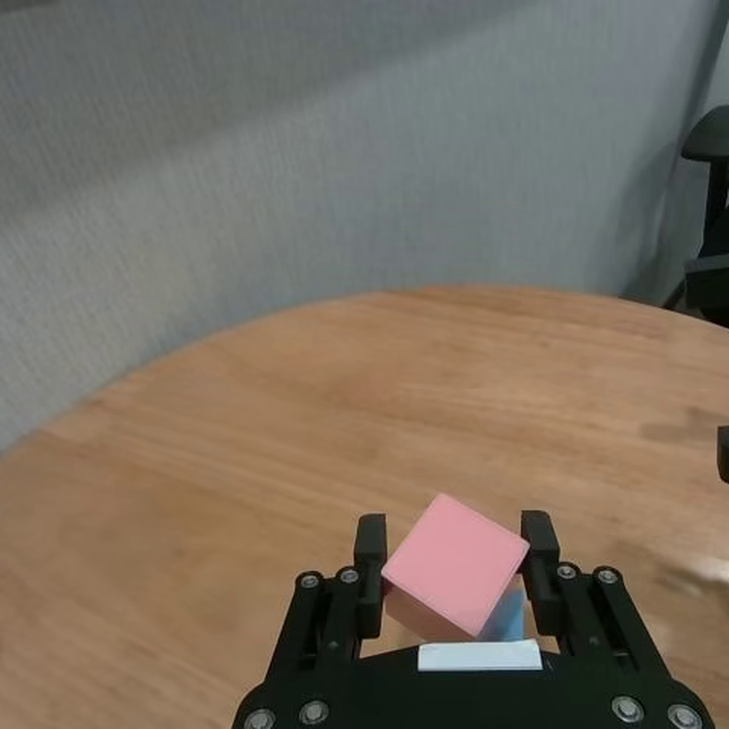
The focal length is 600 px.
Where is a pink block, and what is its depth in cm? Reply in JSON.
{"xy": [456, 562], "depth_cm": 15.1}
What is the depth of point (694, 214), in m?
1.247
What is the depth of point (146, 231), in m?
0.386
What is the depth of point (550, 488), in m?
0.300
